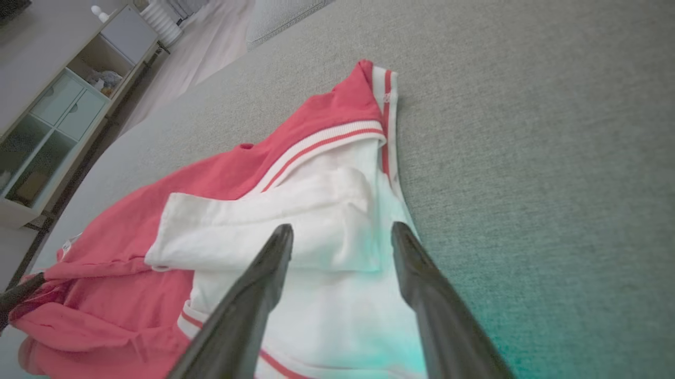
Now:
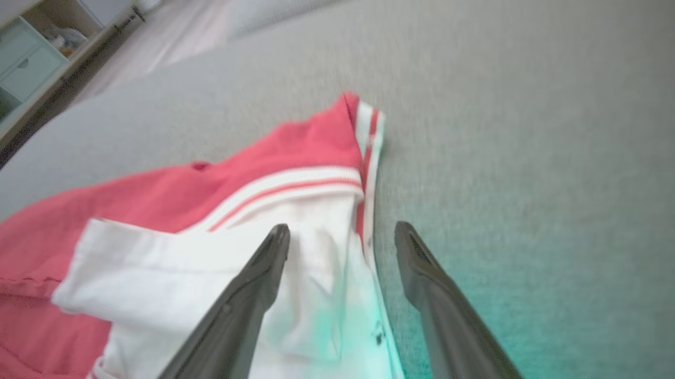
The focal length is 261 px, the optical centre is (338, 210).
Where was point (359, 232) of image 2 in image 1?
[386, 170]
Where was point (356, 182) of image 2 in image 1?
[379, 130]
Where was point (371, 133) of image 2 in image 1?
[387, 92]
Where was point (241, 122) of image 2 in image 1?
[273, 109]
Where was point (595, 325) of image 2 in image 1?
[608, 212]
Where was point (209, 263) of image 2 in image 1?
[265, 213]
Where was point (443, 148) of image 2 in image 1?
[453, 93]
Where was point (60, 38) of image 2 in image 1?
[100, 81]
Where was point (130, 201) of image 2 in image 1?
[193, 185]
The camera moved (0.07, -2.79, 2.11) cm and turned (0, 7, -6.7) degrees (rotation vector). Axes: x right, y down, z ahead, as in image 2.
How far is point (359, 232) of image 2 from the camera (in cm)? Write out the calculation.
Match in image 1: (386, 170)
Lens distortion: small
Without the rotation = (386, 170) rotated by (0, -7, 6.7) degrees = (358, 175)
Parallax in y = 175 - 232 = -57 px
Pixels from centre = 175 - 210 = -35 px
Depth = (focal length * move down - pixels from centre * move ahead) / parallax = (261 * (-2.79) - (-35) * 2.11) / (-57) = (-728.19 - (-73.85)) / (-57) = -654.34 / (-57) = 11.5 cm
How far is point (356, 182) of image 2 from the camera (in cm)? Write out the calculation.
Match in image 1: (379, 130)
Lens distortion: small
Without the rotation = (379, 130) rotated by (0, -7, 6.7) degrees = (356, 135)
Parallax in y = 135 - 182 = -47 px
Pixels from centre = 135 - 210 = -75 px
Depth = (focal length * move down - pixels from centre * move ahead) / parallax = (261 * (-2.79) - (-75) * 2.11) / (-47) = (-728.19 - (-158.25)) / (-47) = -569.94 / (-47) = 12.1 cm
